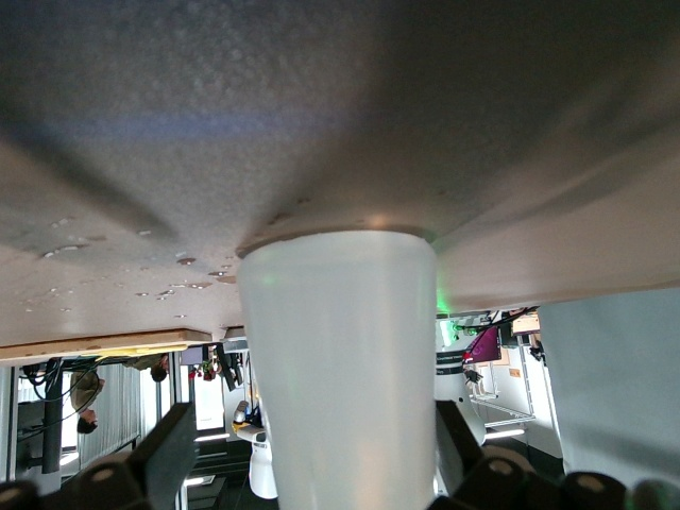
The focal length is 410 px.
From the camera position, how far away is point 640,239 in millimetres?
185

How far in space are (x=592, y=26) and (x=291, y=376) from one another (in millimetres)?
108

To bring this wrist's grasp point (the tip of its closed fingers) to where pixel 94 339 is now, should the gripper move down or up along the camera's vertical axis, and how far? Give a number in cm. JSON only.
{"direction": "down", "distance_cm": 4.6}

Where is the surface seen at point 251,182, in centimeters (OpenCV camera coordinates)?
(-1.8, -1.5, 8.0)

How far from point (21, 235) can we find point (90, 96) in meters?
0.07

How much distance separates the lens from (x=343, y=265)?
11.8 cm

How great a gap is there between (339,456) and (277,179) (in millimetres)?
83

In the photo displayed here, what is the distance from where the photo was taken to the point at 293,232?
0.12 m

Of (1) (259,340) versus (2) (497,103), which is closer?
(2) (497,103)

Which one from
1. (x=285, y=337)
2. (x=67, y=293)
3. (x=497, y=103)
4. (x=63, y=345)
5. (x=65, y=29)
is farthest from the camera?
(x=63, y=345)

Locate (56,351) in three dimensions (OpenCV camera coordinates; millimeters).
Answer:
(-359, 119, 512)

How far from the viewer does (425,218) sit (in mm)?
117

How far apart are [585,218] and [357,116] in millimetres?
108

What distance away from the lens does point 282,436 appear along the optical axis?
129 mm

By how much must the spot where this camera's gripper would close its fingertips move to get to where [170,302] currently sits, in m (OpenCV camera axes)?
(-0.095, -0.032, 0.088)

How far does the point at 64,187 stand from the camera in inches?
2.94

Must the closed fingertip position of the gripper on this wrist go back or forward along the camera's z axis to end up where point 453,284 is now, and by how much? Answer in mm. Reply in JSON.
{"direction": "forward", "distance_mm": 132}

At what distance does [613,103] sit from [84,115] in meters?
0.08

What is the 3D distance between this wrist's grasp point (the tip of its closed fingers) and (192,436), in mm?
46

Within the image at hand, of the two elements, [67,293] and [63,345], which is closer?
[67,293]

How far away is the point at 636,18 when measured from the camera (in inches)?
1.83

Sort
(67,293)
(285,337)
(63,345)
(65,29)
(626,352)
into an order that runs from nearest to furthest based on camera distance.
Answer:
(65,29) < (285,337) < (67,293) < (63,345) < (626,352)

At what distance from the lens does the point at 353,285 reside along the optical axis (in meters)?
0.12

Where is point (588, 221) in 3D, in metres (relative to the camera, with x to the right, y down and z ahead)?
(0.084, -0.012, 0.140)

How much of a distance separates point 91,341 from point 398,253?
0.53m

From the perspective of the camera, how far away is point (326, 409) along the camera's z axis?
0.12 meters
